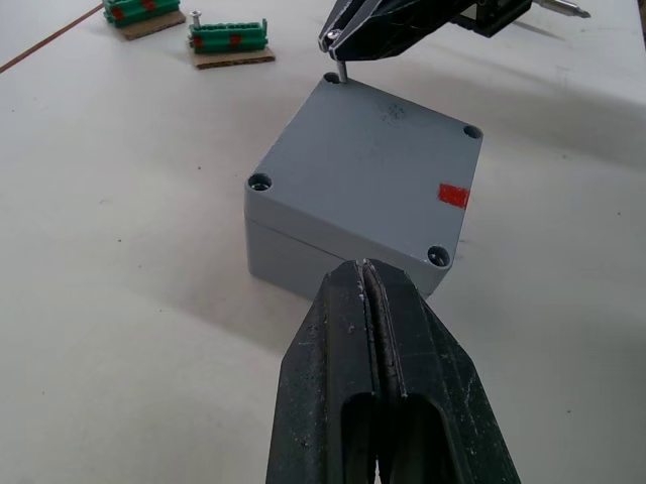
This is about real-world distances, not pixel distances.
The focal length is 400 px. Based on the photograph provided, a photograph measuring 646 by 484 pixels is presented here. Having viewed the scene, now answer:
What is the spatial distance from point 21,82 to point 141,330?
0.167 meters

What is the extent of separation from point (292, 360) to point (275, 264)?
0.090 m

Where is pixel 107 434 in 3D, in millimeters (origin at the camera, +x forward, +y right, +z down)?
(134, -74, 66)

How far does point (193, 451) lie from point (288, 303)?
0.212 feet

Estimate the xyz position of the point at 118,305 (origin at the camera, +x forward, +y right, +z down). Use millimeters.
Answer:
(159, -83, 26)

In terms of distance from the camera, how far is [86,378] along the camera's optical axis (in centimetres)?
14.2

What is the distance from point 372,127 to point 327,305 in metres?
0.099

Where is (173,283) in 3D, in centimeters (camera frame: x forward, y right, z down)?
(16.7, -6.4, 1.8)

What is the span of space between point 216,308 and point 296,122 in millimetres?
81

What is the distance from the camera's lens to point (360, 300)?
7.3 centimetres

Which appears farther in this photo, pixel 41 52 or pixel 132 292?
pixel 41 52

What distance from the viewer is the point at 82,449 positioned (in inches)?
5.13

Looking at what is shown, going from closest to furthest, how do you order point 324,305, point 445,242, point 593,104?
1. point 324,305
2. point 445,242
3. point 593,104

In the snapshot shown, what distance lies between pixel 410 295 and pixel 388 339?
13mm

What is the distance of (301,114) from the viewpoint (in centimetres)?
15.0

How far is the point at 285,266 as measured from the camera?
15.4 centimetres

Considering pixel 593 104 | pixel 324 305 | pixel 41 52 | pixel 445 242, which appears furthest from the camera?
pixel 593 104

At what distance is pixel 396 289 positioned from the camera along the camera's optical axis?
0.247 ft

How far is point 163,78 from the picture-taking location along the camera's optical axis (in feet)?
0.775

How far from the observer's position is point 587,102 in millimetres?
294

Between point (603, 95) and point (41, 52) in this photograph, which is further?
point (603, 95)

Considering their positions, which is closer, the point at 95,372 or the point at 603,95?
the point at 95,372

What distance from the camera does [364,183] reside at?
0.449ft
